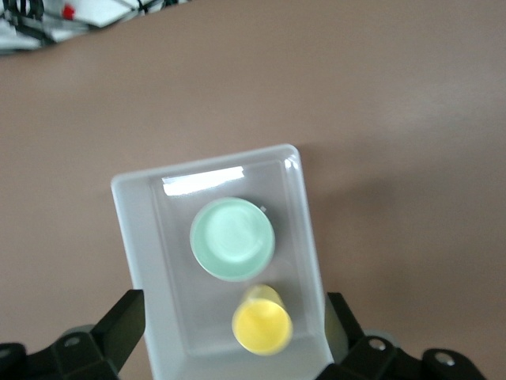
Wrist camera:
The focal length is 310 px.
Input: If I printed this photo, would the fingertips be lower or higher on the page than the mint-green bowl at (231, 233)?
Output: lower
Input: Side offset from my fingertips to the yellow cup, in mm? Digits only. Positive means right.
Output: 20
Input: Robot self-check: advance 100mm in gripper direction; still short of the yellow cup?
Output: yes
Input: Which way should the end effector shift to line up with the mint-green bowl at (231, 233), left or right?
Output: left
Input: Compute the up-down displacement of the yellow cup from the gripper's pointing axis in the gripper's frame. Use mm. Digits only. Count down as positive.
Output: 149
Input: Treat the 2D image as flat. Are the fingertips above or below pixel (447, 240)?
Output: below
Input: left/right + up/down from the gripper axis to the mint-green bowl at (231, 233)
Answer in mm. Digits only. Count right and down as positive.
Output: -29, 31
